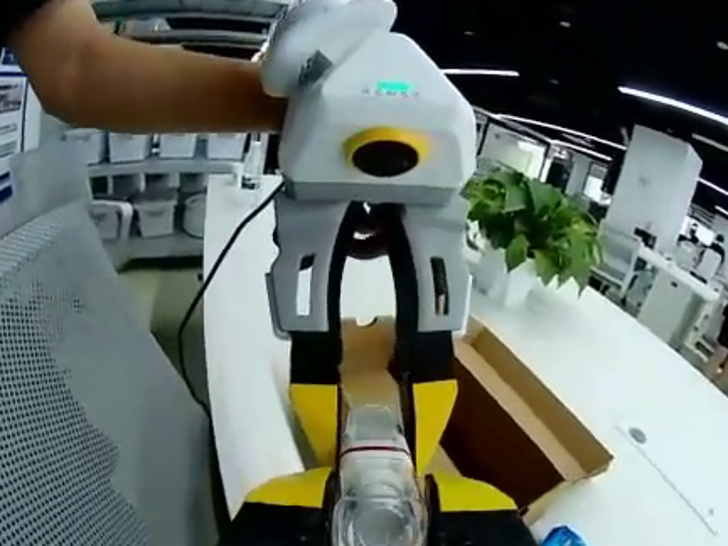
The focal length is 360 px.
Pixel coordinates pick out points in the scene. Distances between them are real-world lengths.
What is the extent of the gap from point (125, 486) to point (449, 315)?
0.233 meters

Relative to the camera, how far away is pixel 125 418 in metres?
0.202

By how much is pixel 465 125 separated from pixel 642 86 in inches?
188.85

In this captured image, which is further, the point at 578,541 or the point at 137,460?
the point at 578,541

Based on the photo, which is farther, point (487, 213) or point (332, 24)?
point (487, 213)

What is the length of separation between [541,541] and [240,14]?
2.952m

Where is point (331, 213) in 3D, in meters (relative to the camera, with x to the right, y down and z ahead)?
(-0.015, -0.027, 0.159)

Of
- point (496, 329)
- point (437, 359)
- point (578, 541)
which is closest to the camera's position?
point (437, 359)

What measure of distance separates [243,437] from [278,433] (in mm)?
40

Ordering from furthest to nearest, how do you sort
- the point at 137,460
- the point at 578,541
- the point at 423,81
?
the point at 578,541, the point at 137,460, the point at 423,81

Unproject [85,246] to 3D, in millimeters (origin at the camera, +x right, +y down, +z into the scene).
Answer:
(-206, -25, 204)

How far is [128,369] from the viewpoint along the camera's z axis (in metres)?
0.228

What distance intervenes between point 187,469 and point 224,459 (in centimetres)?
4.7

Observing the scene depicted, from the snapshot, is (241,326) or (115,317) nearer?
(115,317)

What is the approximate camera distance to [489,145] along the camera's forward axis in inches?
230.38

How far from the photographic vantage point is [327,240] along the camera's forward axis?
0.158 meters

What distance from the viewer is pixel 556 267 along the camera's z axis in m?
0.679

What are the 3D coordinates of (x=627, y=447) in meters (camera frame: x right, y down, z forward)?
(0.415, 0.265, 0.396)

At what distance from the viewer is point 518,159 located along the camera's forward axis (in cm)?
553.9

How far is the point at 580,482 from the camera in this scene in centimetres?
33.3

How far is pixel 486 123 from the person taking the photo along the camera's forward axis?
5873 mm

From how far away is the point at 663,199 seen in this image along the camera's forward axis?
382.9 cm

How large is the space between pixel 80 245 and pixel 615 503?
0.624m
